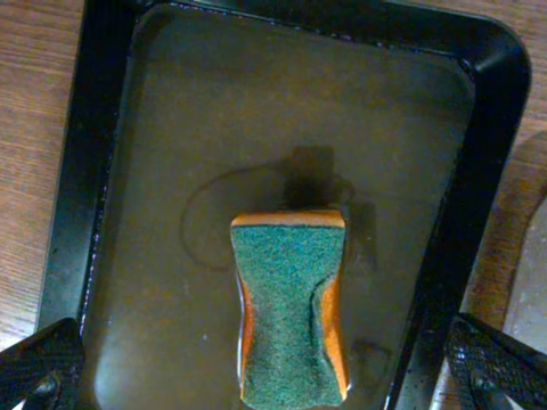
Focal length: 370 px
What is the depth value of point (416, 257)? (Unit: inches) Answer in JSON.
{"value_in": 7.7}
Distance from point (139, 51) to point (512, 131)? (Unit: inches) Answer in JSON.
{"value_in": 7.2}
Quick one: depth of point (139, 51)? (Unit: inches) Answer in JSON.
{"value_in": 7.8}
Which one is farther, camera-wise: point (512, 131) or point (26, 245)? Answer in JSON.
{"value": "point (26, 245)"}
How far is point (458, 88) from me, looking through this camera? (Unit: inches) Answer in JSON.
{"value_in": 7.3}
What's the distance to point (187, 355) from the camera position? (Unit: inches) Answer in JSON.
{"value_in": 8.4}
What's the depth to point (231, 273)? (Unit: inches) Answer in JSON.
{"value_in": 8.1}
